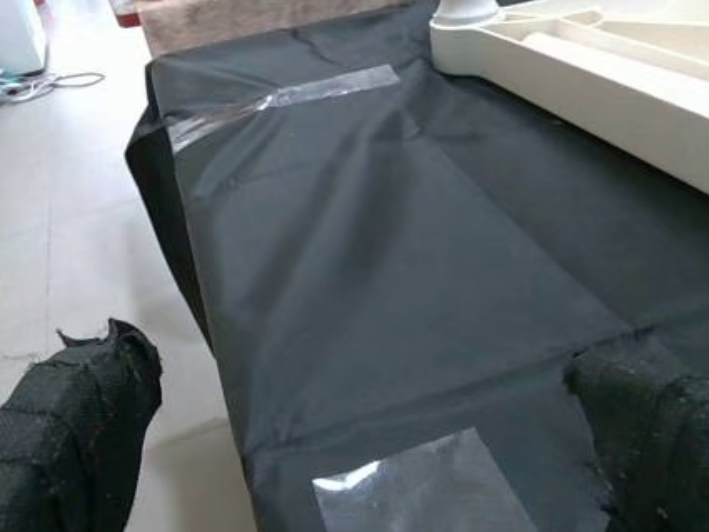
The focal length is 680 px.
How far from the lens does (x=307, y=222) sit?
347 millimetres

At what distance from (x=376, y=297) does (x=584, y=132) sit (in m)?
0.19

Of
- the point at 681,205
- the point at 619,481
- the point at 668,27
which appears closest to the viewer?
the point at 619,481

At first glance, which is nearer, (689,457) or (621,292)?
(689,457)

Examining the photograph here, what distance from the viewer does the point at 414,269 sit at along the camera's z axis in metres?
0.30

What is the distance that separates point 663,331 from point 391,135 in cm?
22.3

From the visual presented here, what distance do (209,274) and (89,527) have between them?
0.25m

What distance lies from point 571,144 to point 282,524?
0.906ft

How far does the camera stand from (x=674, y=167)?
336 mm

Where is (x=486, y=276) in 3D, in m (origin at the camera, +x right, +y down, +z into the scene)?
(0.055, 0.004, 0.289)

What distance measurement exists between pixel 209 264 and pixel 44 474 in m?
0.26

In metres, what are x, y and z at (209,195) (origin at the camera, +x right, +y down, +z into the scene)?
(-0.083, -0.040, 0.390)

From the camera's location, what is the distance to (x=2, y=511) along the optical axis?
6.1 cm

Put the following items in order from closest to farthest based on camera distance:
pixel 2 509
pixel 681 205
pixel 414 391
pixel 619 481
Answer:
pixel 2 509 → pixel 619 481 → pixel 414 391 → pixel 681 205

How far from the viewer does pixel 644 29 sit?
0.45 m

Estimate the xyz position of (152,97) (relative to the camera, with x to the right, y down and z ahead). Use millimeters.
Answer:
(-196, -164, 662)

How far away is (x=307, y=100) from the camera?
49.8 cm

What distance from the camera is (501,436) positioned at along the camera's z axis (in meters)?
0.22

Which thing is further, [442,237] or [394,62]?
[394,62]

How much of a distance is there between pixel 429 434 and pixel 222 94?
395mm

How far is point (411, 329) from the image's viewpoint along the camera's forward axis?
10.47 inches

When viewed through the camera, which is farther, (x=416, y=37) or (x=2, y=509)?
(x=416, y=37)

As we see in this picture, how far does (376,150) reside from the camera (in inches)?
16.14
